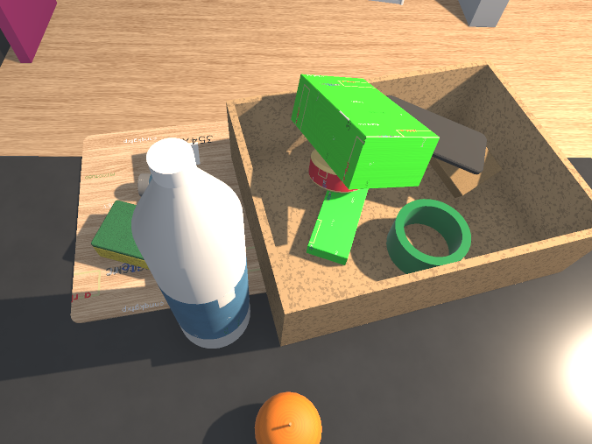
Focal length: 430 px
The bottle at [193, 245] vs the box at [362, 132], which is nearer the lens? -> Between the bottle at [193, 245] and the box at [362, 132], the one more in the foreground is the bottle.
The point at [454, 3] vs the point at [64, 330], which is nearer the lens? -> Between the point at [454, 3] and the point at [64, 330], the one more in the foreground is the point at [64, 330].
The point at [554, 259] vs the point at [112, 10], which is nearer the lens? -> Between the point at [554, 259] and the point at [112, 10], the one more in the foreground is the point at [554, 259].
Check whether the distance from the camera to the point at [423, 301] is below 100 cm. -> yes
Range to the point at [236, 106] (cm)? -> The distance from the camera to the point at [236, 106] is 56.7 cm.
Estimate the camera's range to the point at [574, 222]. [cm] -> The range from the camera to the point at [574, 222] is 55.2 cm.
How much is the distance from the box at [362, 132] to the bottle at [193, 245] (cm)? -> The box at [362, 132] and the bottle at [193, 245] are 21.2 cm apart.
